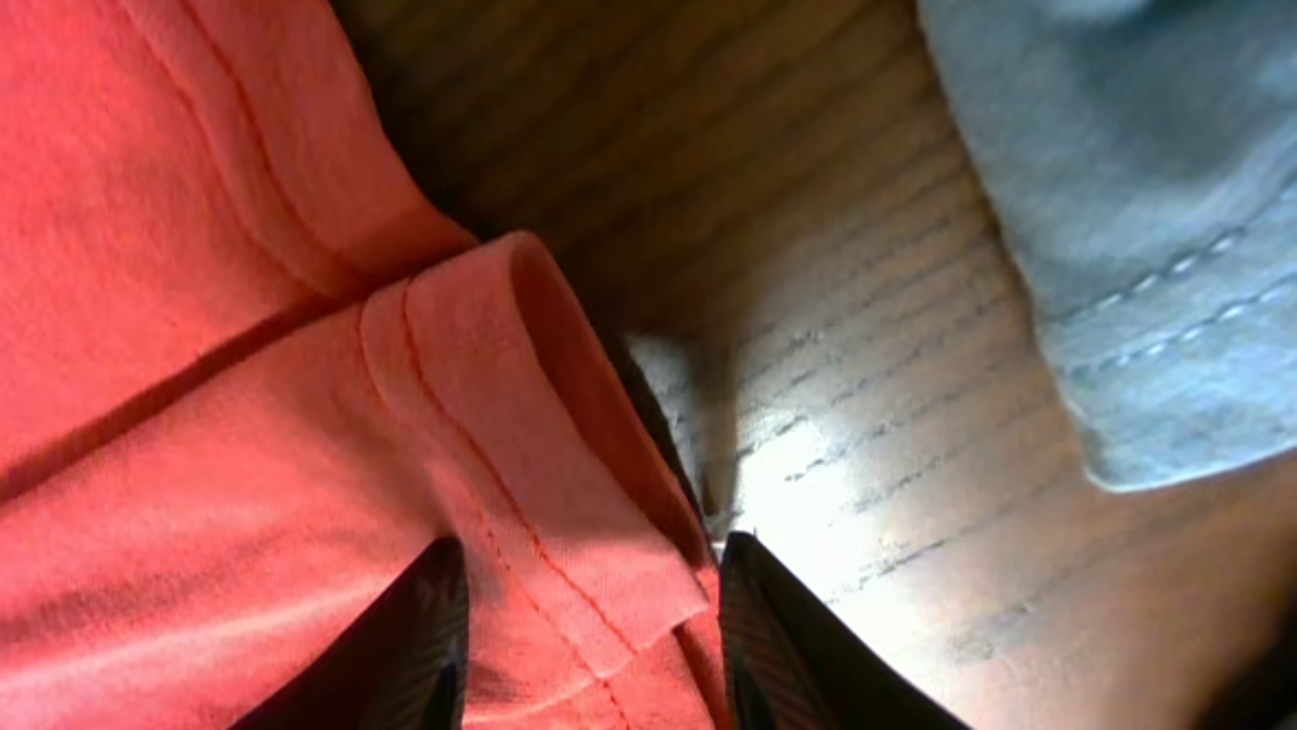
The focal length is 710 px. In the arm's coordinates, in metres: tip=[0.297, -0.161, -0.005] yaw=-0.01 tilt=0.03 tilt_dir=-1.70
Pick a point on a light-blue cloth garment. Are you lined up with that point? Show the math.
Light-blue cloth garment: at (1114, 47)
Going straight down, the gripper lands at: (588, 586)
Gap right in the picture ≈ 0.045 m
Gap up in the picture ≈ 0.068 m
Picture right, in the arm's axes = (cos(yaw), sin(yaw)) = (cos(-0.01), sin(-0.01)) = (1.000, -0.010)
Picture up, in the arm's axes = (-sin(yaw), cos(yaw)) = (0.010, 1.000)
Move = gap right · picture right + gap up · picture up = 0.045 · (1.000, -0.010) + 0.068 · (0.010, 1.000) = (0.046, 0.068) m
Goal = tip + move = (0.297, -0.161) + (0.046, 0.068) = (0.343, -0.093) m
Distance to move = √(0.046² + 0.068²) = 0.082 m
Lined up (within 0.02 m)? 0.082 ≥ 0.02, so no
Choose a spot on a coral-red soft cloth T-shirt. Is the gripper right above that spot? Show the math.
Coral-red soft cloth T-shirt: at (242, 386)
Going straight down, the gripper lands at: (588, 586)
Gap right in the picture ≈ -0.042 m
Gap up in the picture ≈ 0.029 m
Picture right, in the arm's axes = (cos(yaw), sin(yaw)) = (cos(-0.01), sin(-0.01)) = (1.000, -0.010)
Picture up, in the arm's axes = (-sin(yaw), cos(yaw)) = (0.010, 1.000)
Move = gap right · picture right + gap up · picture up = -0.042 · (1.000, -0.010) + 0.029 · (0.010, 1.000) = (-0.042, 0.029) m
Goal = tip + move = (0.297, -0.161) + (-0.042, 0.029) = (0.255, -0.132) m
Distance to move = √((-0.042)² + 0.029²) = 0.051 m
Lined up (within 0.02 m)? 0.051 ≥ 0.02, so no
